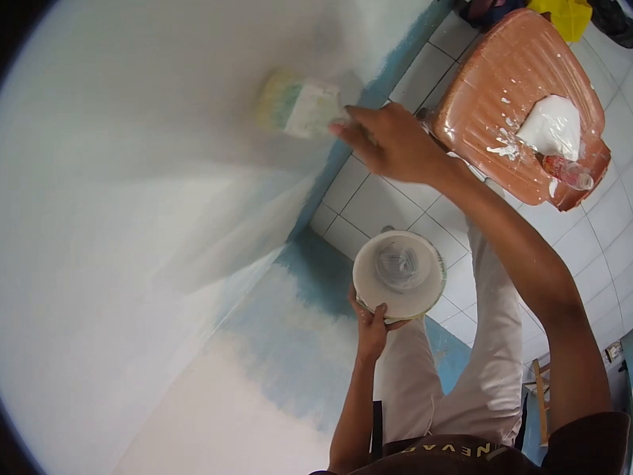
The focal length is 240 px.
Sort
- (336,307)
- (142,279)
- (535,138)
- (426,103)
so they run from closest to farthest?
1. (142,279)
2. (535,138)
3. (426,103)
4. (336,307)

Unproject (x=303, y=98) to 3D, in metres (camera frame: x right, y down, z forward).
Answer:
(-0.015, -0.136, 0.211)

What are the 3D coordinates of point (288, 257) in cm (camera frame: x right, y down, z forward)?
(-12.8, 9.1, 109.3)

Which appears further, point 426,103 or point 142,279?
point 426,103

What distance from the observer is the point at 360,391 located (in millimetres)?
397

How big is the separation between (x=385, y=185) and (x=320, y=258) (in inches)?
18.41

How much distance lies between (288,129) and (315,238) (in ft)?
3.329

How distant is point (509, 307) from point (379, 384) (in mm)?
385

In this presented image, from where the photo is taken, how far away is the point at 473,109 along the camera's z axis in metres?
0.381

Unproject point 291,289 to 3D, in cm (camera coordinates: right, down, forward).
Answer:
(-10.8, 21.7, 100.5)

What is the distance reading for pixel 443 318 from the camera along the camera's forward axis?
1.191 metres

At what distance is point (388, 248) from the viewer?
56.6 cm

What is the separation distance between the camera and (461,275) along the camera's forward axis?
39.52 inches

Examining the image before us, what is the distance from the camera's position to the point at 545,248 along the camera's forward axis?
0.177 metres

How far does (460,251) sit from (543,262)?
34.24 inches

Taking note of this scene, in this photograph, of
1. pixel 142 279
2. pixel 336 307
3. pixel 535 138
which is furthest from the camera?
pixel 336 307

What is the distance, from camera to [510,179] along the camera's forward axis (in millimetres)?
416

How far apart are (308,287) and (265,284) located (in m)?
0.197

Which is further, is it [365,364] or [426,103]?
[426,103]

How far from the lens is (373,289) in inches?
20.07

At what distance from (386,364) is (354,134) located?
60.6cm

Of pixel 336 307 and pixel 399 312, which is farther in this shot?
pixel 336 307

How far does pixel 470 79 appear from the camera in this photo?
342mm
